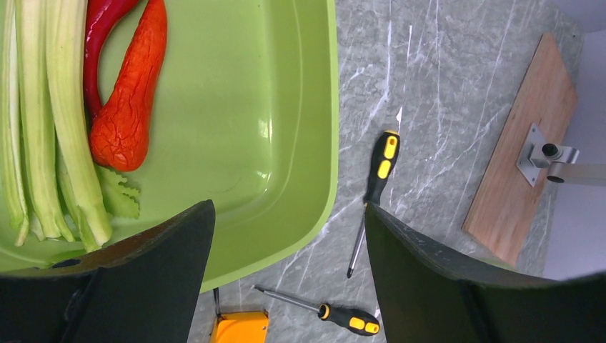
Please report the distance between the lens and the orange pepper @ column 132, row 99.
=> 9.1 inches
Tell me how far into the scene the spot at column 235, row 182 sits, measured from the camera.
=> 12.3 inches
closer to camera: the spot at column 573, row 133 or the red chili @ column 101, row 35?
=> the red chili @ column 101, row 35
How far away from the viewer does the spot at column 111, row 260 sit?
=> 3.0 inches
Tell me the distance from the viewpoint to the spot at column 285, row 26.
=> 11.5 inches
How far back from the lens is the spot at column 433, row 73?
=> 18.0 inches
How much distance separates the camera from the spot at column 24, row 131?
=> 8.0 inches
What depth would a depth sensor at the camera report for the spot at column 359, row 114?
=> 15.4 inches
